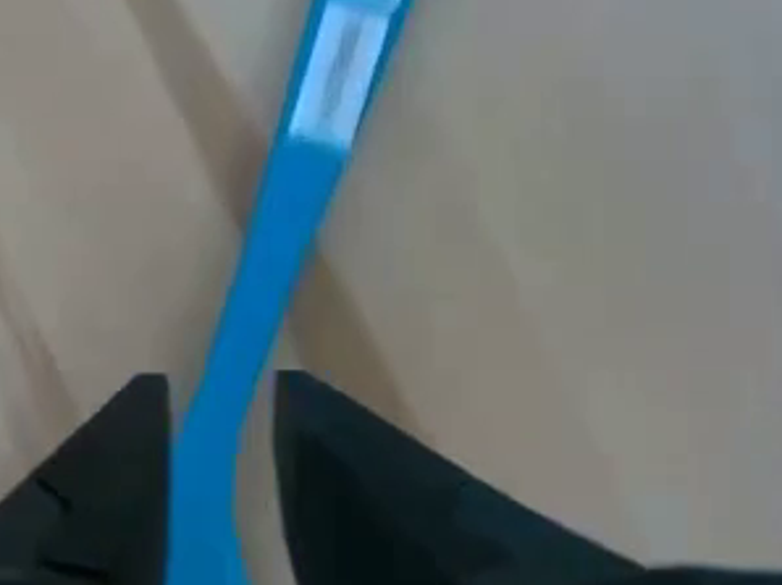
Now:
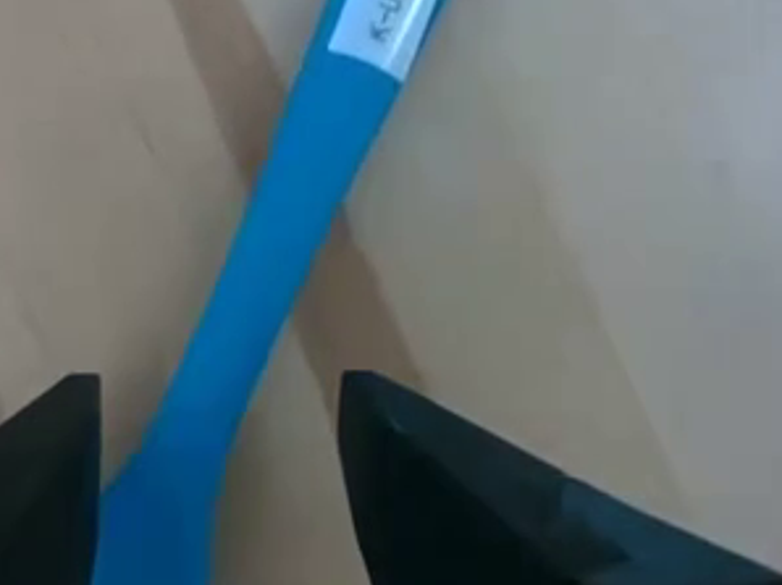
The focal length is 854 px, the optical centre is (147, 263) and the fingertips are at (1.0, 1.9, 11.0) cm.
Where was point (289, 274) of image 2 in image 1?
[274, 305]
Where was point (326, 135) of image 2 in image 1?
[294, 198]
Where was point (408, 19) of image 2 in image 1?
[348, 102]
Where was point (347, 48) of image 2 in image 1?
[304, 130]
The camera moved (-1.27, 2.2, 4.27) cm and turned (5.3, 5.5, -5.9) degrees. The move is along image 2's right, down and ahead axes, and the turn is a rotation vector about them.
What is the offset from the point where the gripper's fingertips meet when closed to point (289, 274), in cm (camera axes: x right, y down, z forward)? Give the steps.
In image 1: (274, 305)
Lens distortion: small
Corrected for the turn = (274, 305) rotated by (-5.3, -5.5, 5.9) degrees = (183, 393)
Shift in y = 393 - 274 = 119 px
Pixels from centre = 393 - 263 = 130 px
Depth = (focal length × move down - pixels from centre × move ahead) / shift = (854 × 2.2 - 130 × 4.27) / 119 = (1878.8 - 555.1) / 119 = 1323.7 / 119 = 11.1 cm
Right of the camera = (x - centre x) × depth / focal length = (289 - 147) × 11.1 / 854 = 1.8 cm
Down from the camera = (y - centre y) × depth / focal length = (274 - 263) × 11.1 / 854 = 0.1 cm
Offset = (right, down, depth) - fingertips = (1.8, 0.1, 11.1) - (1.0, 1.9, 11.0) = (0.8, -1.8, 0.1) cm
Is that point where the fingertips would close? maybe
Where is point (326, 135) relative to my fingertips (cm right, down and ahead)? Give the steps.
In image 1: (294, 198)
Lens distortion: small
Corrected for the turn = (294, 198) rotated by (-5.3, -5.5, 5.9) degrees = (212, 288)
Shift in y = 288 - 135 = 153 px
Pixels from centre = 288 - 263 = 25 px
Depth = (focal length × move down - pixels from centre × move ahead) / shift = (854 × 2.2 - 25 × 4.27) / 153 = (1878.8 - 106.75) / 153 = 1772.05 / 153 = 11.6 cm
Right of the camera = (x - centre x) × depth / focal length = (326 - 147) × 11.6 / 854 = 2.4 cm
Down from the camera = (y - centre y) × depth / focal length = (135 - 263) × 11.6 / 854 = -1.7 cm
Offset = (right, down, depth) - fingertips = (2.4, -1.7, 11.6) - (1.0, 1.9, 11.0) = (1.4, -3.6, 0.6) cm
Is that point where the fingertips would close? no
